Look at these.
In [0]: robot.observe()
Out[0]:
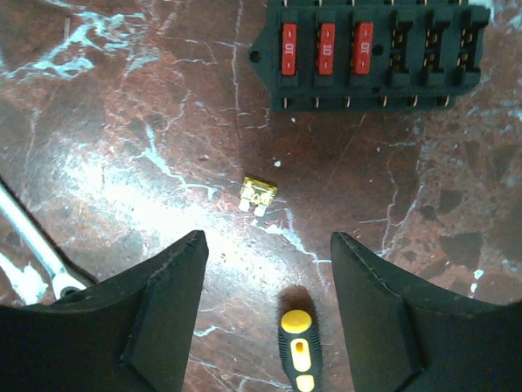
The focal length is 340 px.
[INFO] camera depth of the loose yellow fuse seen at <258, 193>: 19 centimeters.
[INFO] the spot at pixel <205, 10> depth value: 17 centimeters.
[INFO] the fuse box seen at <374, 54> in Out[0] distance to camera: 15 centimeters.
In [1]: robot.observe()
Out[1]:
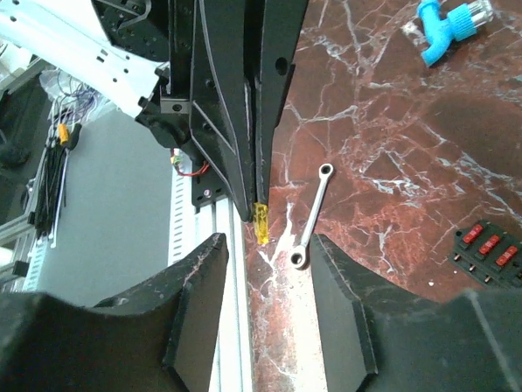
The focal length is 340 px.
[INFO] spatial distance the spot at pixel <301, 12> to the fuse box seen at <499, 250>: 25 centimeters.
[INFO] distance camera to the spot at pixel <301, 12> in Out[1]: 16 centimeters.
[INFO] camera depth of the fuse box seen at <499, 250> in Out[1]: 28 centimeters.
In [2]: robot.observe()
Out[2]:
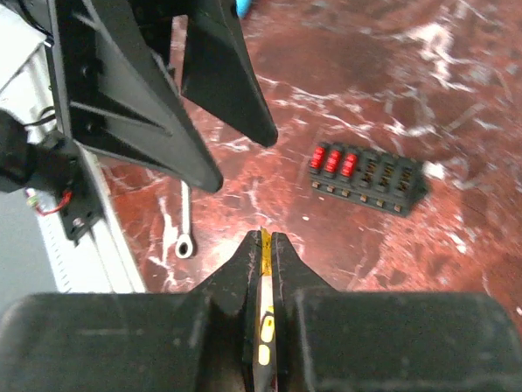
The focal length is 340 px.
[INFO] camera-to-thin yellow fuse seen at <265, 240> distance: 13 centimeters.
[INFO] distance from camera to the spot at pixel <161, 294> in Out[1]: 8 centimeters.
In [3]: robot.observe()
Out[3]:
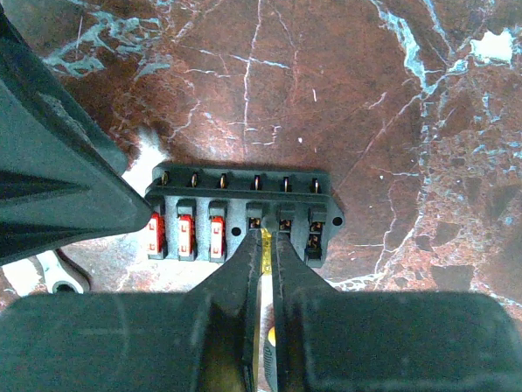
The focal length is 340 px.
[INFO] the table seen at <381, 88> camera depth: 17 centimeters.
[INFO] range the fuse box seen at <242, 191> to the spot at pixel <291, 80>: 6 centimeters.
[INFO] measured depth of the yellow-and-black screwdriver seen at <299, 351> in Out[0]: 19 centimeters.
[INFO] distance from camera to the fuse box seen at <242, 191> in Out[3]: 17 centimeters.
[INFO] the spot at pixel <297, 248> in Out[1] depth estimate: 40 centimeters.
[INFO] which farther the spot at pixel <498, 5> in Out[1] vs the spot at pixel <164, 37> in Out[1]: The spot at pixel <498, 5> in Out[1].
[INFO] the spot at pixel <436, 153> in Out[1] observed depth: 38 centimeters.
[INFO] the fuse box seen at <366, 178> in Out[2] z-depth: 29 centimeters.
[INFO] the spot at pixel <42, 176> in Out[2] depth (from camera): 46 centimeters.
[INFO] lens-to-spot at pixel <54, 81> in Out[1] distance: 93 centimeters.
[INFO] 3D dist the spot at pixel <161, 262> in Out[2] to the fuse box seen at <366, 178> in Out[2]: 26 centimeters.
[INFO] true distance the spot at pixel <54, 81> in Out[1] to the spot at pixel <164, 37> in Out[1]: 83 centimeters.
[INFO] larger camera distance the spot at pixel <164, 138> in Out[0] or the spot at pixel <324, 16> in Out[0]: The spot at pixel <164, 138> in Out[0].
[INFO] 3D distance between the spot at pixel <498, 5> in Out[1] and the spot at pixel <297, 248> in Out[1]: 39 centimeters.
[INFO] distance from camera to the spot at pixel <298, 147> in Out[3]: 18 centimeters.
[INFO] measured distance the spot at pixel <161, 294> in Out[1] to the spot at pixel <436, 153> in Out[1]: 38 centimeters.
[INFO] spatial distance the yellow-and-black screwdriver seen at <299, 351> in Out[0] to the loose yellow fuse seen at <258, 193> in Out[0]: 9 centimeters.
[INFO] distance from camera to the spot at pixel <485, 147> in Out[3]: 18 centimeters.
